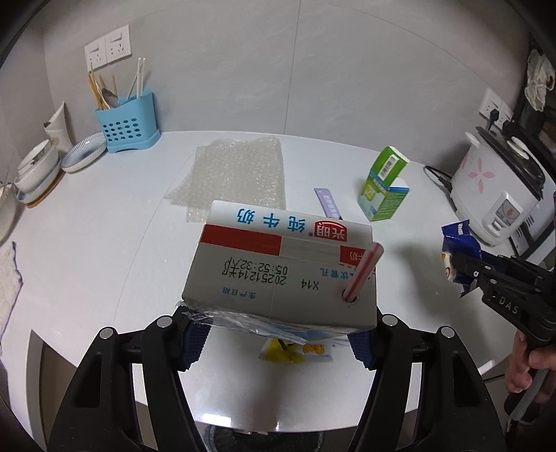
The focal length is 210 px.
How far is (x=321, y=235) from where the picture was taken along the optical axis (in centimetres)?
7.5

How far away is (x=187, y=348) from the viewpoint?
67 millimetres

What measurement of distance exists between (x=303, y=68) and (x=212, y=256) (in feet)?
1.46

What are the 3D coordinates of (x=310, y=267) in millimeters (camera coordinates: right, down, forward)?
(11, 13, 70)

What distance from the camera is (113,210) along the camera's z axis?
305 millimetres

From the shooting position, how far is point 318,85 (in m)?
0.38

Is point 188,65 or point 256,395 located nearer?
point 256,395

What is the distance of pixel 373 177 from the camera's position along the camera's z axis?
30.2 cm

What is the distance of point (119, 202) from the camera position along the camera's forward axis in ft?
1.04

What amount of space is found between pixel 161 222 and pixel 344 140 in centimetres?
44.0

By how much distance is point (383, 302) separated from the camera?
247mm

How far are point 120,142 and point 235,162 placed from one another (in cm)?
32.7

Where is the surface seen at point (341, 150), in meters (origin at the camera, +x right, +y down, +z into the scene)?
(0.156, -0.186, 0.468)

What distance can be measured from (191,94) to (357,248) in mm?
508

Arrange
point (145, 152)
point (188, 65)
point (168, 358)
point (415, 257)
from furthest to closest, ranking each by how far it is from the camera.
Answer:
1. point (145, 152)
2. point (188, 65)
3. point (415, 257)
4. point (168, 358)

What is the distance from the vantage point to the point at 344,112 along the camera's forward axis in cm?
41.9

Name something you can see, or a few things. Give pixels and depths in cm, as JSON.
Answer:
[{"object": "straw", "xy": [361, 271], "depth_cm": 6.3}, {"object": "white counter", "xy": [104, 243], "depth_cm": 26.2}]
